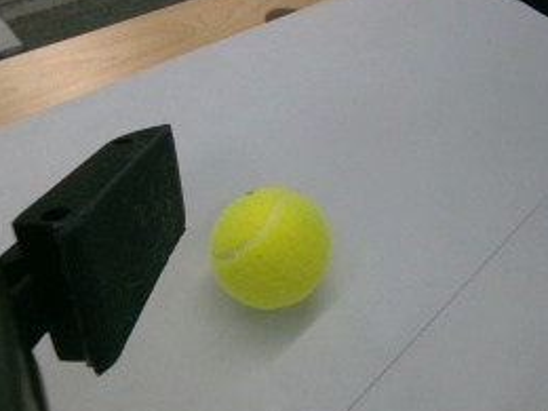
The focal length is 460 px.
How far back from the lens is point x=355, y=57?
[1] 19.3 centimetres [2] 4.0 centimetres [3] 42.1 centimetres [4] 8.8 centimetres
3
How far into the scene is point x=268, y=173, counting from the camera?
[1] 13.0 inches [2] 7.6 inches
1
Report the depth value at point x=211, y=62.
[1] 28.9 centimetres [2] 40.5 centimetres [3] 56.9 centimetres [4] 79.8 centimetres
2
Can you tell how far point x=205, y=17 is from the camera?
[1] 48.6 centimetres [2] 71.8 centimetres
1
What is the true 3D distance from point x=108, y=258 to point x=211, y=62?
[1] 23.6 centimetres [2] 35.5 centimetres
2
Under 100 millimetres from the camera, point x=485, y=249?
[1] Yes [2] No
2
